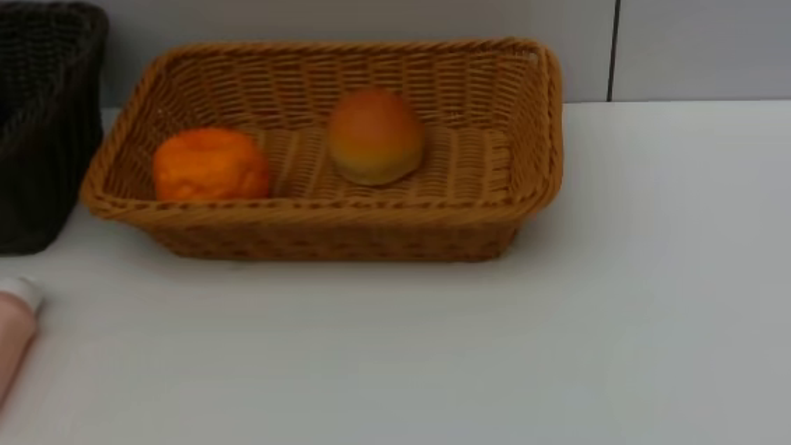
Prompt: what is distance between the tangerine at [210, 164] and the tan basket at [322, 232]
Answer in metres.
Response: ~0.080 meters

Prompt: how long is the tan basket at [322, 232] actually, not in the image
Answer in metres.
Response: ~0.290 meters

